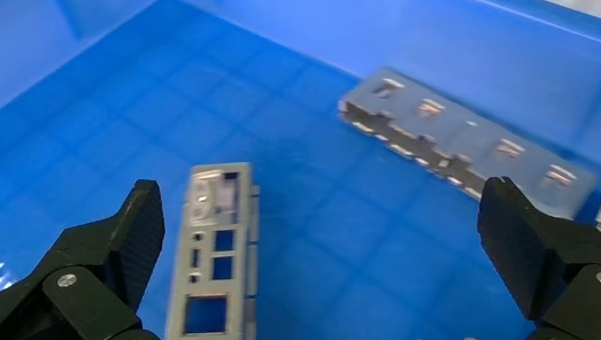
Seen from the camera, the longer perforated strip at (468, 146) lies at a depth of 24.0cm.
The picture puts pixel (599, 47) at a depth of 20.1cm.
The range from the camera to pixel (477, 253) is 22.6cm.
Of pixel (547, 241) and pixel (103, 125), the shallower in depth is pixel (547, 241).
The real-world distance between pixel (308, 25) and the longer perforated strip at (468, 146) is approximately 12.2cm.
In the comparison between pixel (308, 25) and pixel (461, 76), the closer to the camera is pixel (461, 76).
The distance between the lens and pixel (41, 21) is 31.2cm.
Taking depth into account, pixel (461, 76) and pixel (547, 241) are 14.9cm apart.
